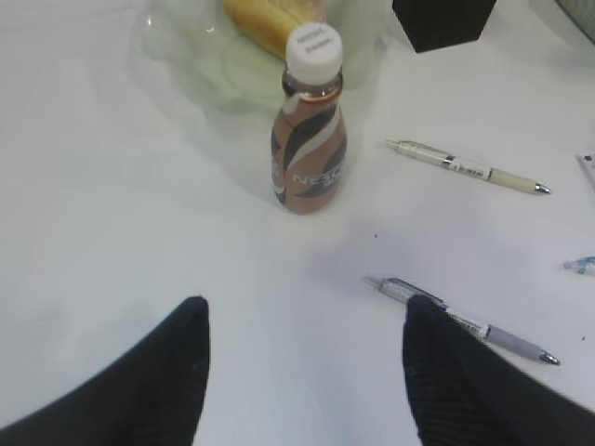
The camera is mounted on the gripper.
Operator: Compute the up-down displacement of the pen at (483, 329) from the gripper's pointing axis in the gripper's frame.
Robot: Seen from the wrist camera, the pen at (483, 329) sits off the gripper axis vertically, at 13.5cm down.
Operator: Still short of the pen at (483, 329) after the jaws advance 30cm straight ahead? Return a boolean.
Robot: false
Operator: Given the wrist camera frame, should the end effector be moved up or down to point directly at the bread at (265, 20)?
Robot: In this camera frame, the fingers aim at the bread at (265, 20) once they move up.
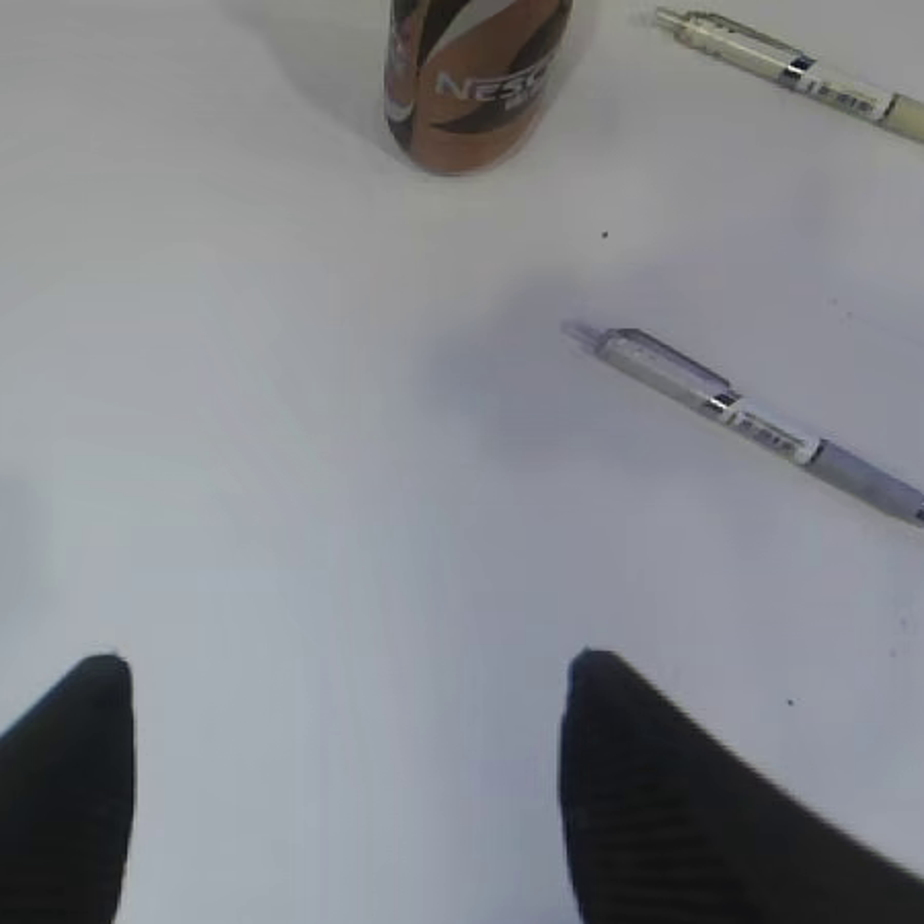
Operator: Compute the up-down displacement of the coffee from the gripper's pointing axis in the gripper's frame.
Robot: Seen from the wrist camera, the coffee sits off the gripper axis vertically, at 7.0cm up.
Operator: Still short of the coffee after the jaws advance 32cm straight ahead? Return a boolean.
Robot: false
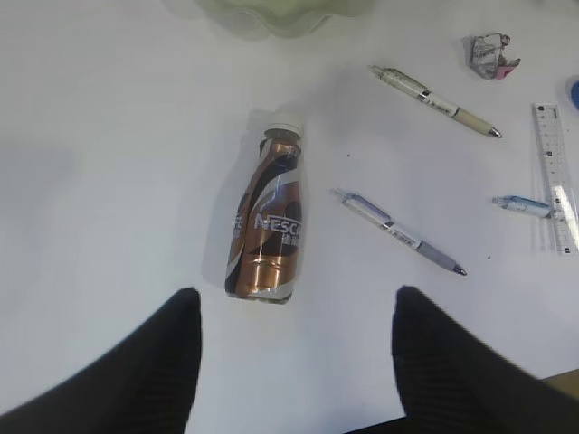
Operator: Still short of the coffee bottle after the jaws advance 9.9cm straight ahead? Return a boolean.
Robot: true
